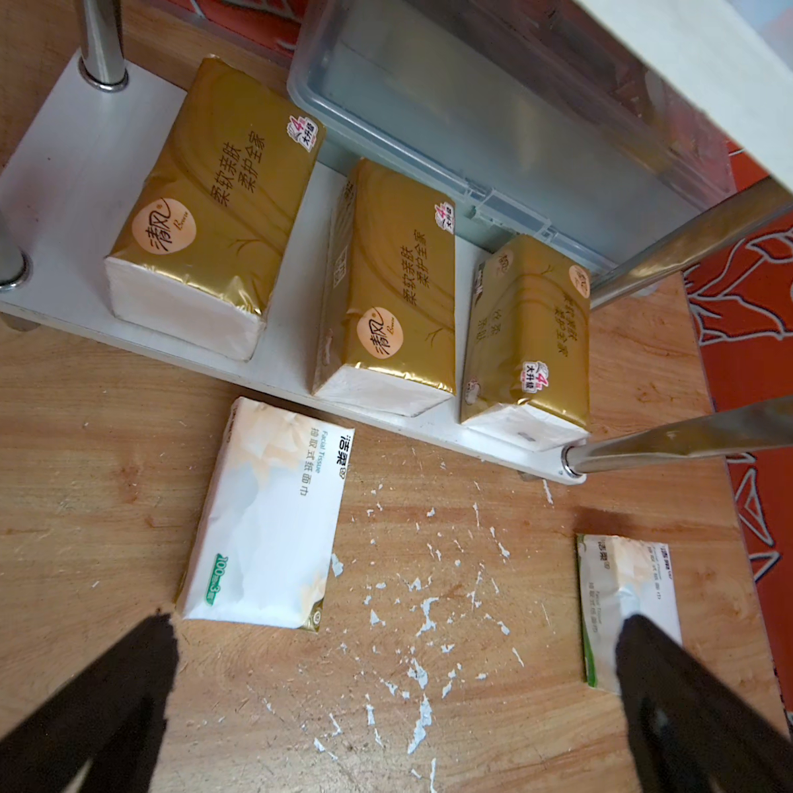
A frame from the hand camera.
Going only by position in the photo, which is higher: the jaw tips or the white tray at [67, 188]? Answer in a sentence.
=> The white tray at [67, 188] is higher in the photo.
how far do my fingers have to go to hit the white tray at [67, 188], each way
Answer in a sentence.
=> The displacement from the fingertips to the white tray at [67, 188] in the end-effector frame is 20.8cm left, 6.4cm up and 24.6cm forward.
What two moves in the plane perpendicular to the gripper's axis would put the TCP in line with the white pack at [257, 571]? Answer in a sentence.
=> The alignment correction needed for the white pack at [257, 571] in the gripper frame is 8.4cm left and 14.0cm down.
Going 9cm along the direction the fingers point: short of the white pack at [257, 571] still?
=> yes
